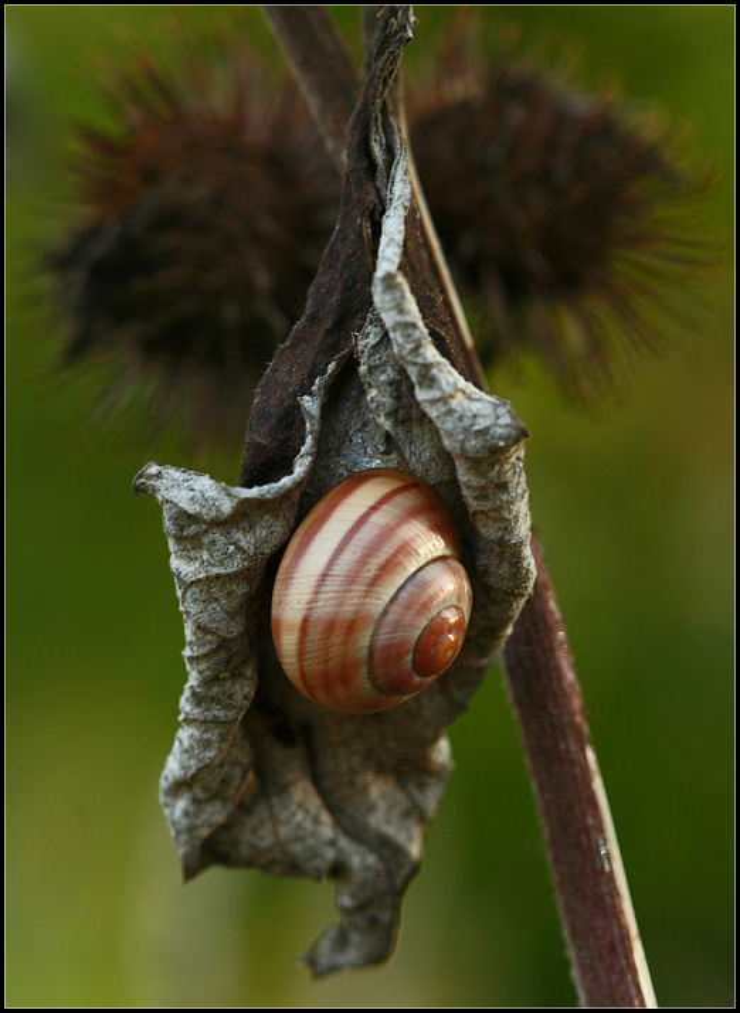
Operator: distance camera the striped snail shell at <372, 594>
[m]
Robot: The camera is 0.114 m from the striped snail shell at <372, 594>.
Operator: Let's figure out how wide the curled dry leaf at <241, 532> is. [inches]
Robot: I'd estimate 1.1 in.
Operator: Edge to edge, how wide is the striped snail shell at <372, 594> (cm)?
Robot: It's about 1.9 cm across.
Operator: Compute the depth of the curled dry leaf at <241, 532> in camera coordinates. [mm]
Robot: 117 mm, roughly.
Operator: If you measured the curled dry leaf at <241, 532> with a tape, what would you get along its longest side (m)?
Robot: Approximately 0.077 m.
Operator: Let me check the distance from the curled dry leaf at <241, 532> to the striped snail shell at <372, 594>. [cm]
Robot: 1.2 cm
